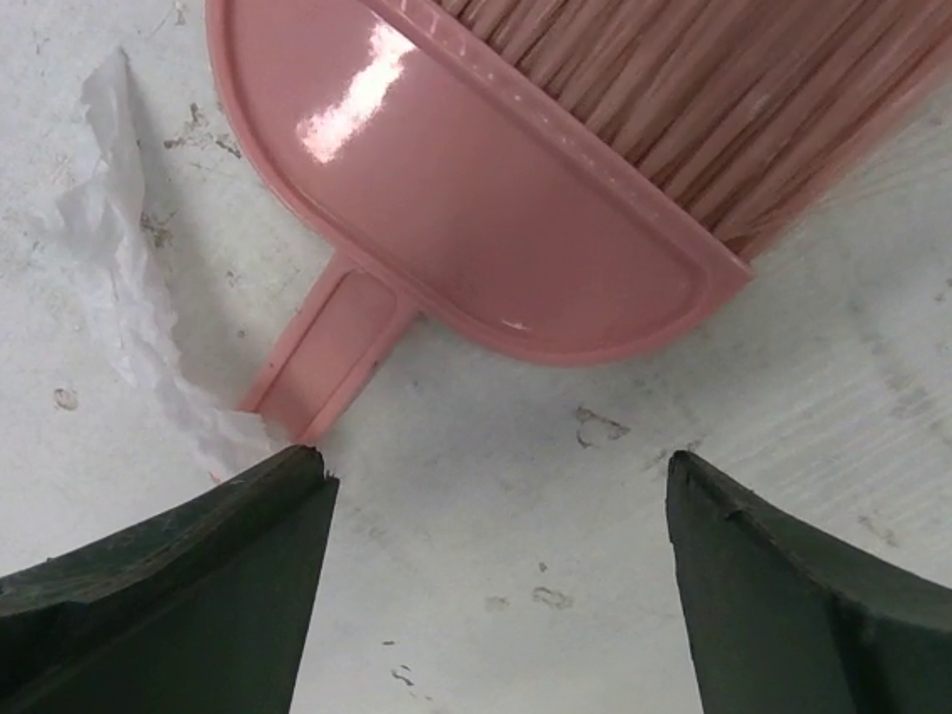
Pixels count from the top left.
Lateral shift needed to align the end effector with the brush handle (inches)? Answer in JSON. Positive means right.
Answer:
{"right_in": -1.6}
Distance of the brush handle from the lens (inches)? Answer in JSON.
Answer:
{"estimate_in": 7.0}
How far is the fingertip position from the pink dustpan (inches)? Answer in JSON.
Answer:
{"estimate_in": 2.0}
